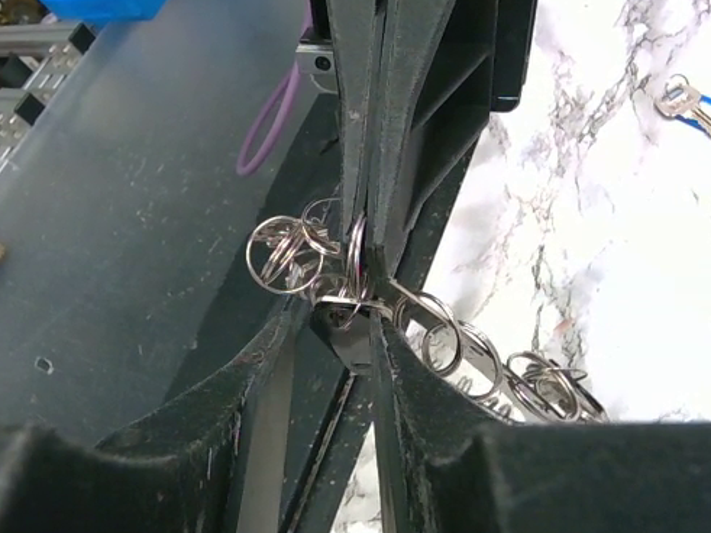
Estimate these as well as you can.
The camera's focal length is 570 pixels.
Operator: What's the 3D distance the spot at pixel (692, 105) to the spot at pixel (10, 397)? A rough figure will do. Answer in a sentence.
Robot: Measured in 3D, the distance from the spot at pixel (692, 105) to the spot at pixel (10, 397) is 0.55 m.
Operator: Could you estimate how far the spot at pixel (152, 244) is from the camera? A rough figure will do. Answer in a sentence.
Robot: The z-distance from the camera to the spot at pixel (152, 244) is 0.49 m.
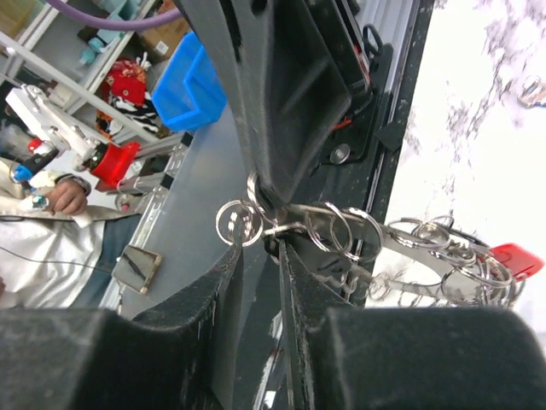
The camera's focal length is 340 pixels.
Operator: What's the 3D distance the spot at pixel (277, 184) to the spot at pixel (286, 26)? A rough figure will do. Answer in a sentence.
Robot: Measured in 3D, the distance from the spot at pixel (277, 184) to the spot at pixel (286, 26) is 0.08 m.
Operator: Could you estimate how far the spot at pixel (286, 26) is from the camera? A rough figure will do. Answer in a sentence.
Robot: The z-distance from the camera to the spot at pixel (286, 26) is 0.15 m.
